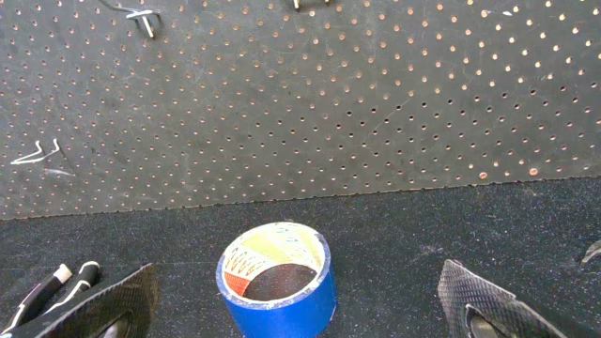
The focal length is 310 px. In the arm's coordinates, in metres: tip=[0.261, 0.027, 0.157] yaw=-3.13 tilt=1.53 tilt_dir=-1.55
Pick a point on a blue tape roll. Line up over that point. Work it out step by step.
Blue tape roll: at (295, 315)
Where the gripper would land: below the picture
Offset right in the picture ~ -0.024 m
Offset up in the picture ~ 0.063 m
Picture right, in the arm's axes = (cos(yaw), sin(yaw)) = (cos(-3.13), sin(-3.13)) = (-1.000, -0.012)
Picture up, in the arm's axes = (-sin(yaw), cos(yaw)) = (0.012, -1.000)
Move = offset right * picture right + offset up * picture up = -0.024 * (-1.000, -0.012) + 0.063 * (0.012, -1.000) = (0.025, -0.063) m
Goal = tip + move = (0.261, 0.027) + (0.025, -0.063) = (0.286, -0.036) m
Length of the move = sqrt(0.025**2 + (-0.063)**2) = 0.068 m
Lined up to begin with (within 0.02 m)? 0.068 >= 0.02, so no
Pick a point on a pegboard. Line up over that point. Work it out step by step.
Pegboard: at (339, 98)
Where the gripper would land: below the picture
Offset right in the picture ~ 0.032 m
Offset up in the picture ~ 0.249 m
Picture right, in the arm's axes = (cos(yaw), sin(yaw)) = (cos(-3.13), sin(-3.13)) = (-1.000, -0.012)
Picture up, in the arm's axes = (-sin(yaw), cos(yaw)) = (0.012, -1.000)
Move = offset right * picture right + offset up * picture up = 0.032 * (-1.000, -0.012) + 0.249 * (0.012, -1.000) = (-0.029, -0.249) m
Goal = tip + move = (0.261, 0.027) + (-0.029, -0.249) = (0.232, -0.222) m
Length of the move = sqrt((-0.029)**2 + (-0.249)**2) = 0.251 m
Lined up to begin with (within 0.02 m)? 0.251 >= 0.02, so no
